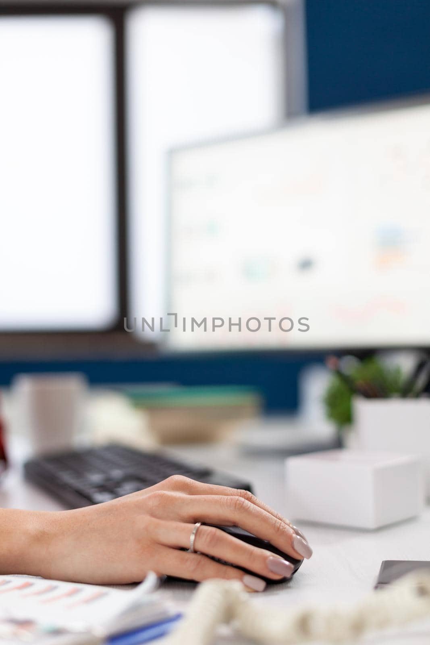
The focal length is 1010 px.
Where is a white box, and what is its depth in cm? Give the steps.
Pixel: (354, 488)
Edge pixels: (287, 487), (423, 488)
Size in the image = sqrt((423 - 287)^2 + (488 - 487)^2) = 136 px
Actual size: about 11.1 cm
Depth = focal length * actual size / size in the image = 1010 * 11.1 / 136 = 82.4 cm
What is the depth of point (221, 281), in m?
1.215
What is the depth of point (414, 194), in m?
1.033
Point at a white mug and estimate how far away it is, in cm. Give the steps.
Pixel: (49, 409)
Edge pixels: (48, 374), (51, 451)
Size in the image = sqrt((51 - 48)^2 + (451 - 374)^2) = 77 px
Actual size: about 9.9 cm
Depth = focal length * actual size / size in the image = 1010 * 9.9 / 77 = 129.9 cm
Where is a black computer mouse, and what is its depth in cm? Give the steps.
Pixel: (260, 546)
Edge pixels: (208, 525), (294, 573)
Size in the image = sqrt((294 - 208)^2 + (573 - 525)^2) = 98 px
Actual size: about 6.7 cm
Depth = focal length * actual size / size in the image = 1010 * 6.7 / 98 = 69.1 cm
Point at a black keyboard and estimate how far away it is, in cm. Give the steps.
Pixel: (113, 473)
Edge pixels: (25, 475), (248, 483)
Size in the image = sqrt((248 - 25)^2 + (483 - 475)^2) = 223 px
Actual size: about 20.3 cm
Depth = focal length * actual size / size in the image = 1010 * 20.3 / 223 = 91.9 cm
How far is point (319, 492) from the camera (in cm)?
82.3
